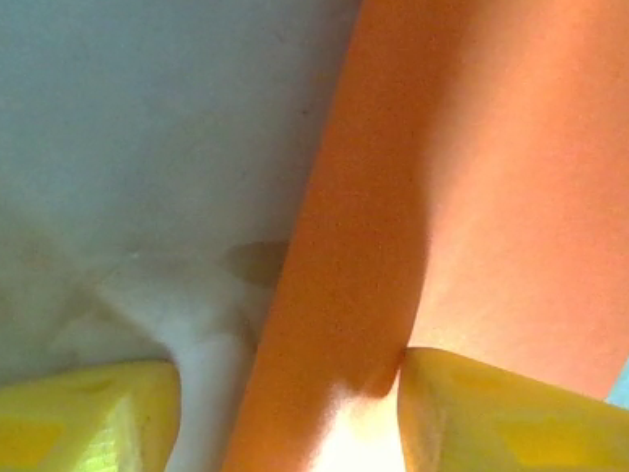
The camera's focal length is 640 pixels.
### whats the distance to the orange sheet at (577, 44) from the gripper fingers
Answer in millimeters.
63

